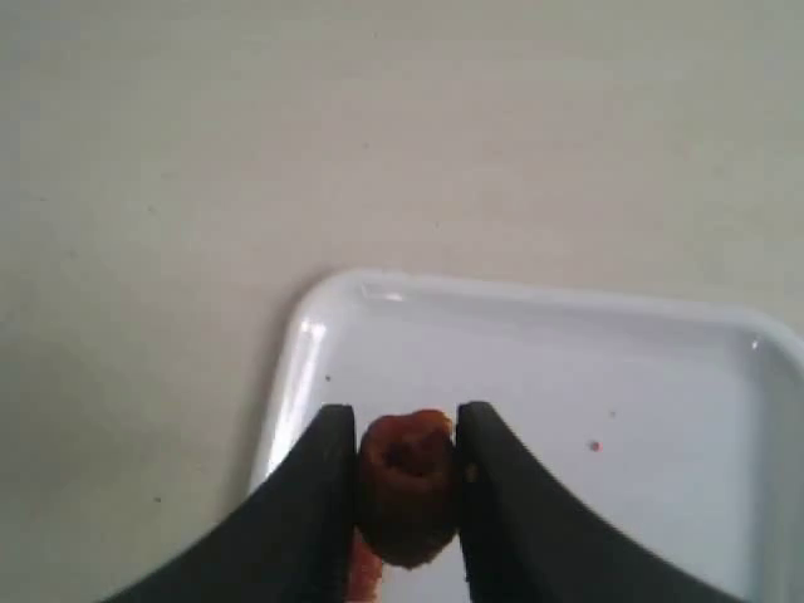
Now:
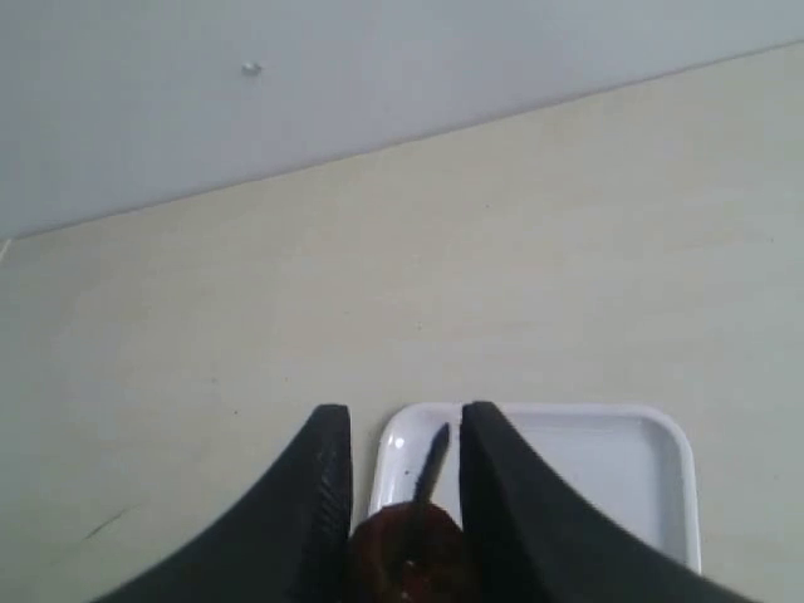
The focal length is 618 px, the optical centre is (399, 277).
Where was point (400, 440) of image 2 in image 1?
[320, 327]
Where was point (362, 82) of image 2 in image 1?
out of view
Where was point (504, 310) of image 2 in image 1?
[512, 134]
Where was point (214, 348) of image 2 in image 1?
[48, 156]
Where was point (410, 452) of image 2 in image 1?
[335, 348]
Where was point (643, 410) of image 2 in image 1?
[752, 321]
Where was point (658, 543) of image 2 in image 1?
[749, 549]
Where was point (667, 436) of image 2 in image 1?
[790, 370]
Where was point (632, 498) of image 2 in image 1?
[709, 466]
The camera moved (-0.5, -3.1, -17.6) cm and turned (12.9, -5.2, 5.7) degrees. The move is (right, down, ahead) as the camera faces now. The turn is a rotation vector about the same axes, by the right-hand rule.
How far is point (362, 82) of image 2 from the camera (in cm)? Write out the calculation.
Match in image 1: out of view, so can't triangulate
Depth by eye ≈ 53.1 cm
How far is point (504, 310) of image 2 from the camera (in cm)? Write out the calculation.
Match in image 1: (512, 134)
Lens distortion: small
Without the rotation = (512, 134) rotated by (-12.9, 5.2, -5.7) degrees = (559, 261)
Parallax in x = 559 - 504 = 55 px
Pixels from centre = 559 - 399 = 160 px
Depth = (focal length * move right - pixels from centre * move ahead) / parallax = (618 * (-0.5) - 160 * (-17.6)) / 55 = (-309 - (-2816)) / 55 = 2507 / 55 = 45.6 cm
